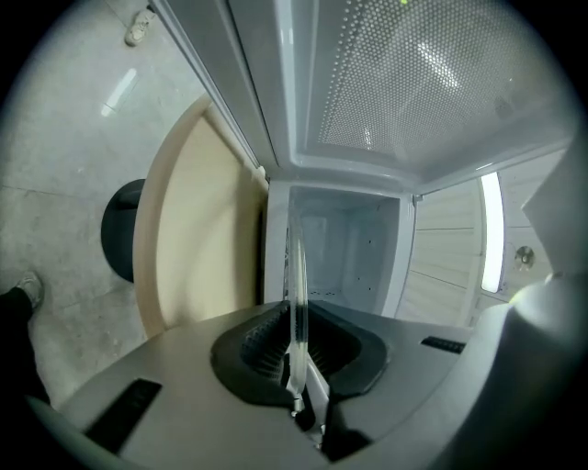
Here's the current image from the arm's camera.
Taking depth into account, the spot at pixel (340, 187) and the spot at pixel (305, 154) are 3.0 inches apart.
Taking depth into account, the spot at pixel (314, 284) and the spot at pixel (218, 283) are 13.7 inches apart.
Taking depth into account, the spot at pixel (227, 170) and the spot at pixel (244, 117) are 1.9 inches apart.
